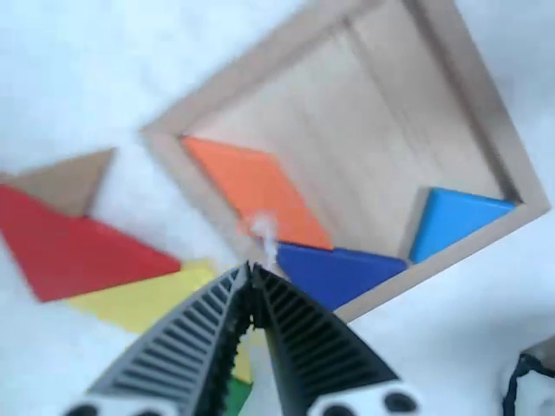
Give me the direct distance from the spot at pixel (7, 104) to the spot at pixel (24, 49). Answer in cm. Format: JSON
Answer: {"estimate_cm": 2.4}
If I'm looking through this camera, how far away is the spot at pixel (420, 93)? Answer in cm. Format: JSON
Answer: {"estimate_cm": 15.5}
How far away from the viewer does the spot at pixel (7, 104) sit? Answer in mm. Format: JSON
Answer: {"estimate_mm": 159}
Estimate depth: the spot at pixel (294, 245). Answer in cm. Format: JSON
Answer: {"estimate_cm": 17.2}
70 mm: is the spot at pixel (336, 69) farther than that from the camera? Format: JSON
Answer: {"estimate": true}
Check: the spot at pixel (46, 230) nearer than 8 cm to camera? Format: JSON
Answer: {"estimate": false}
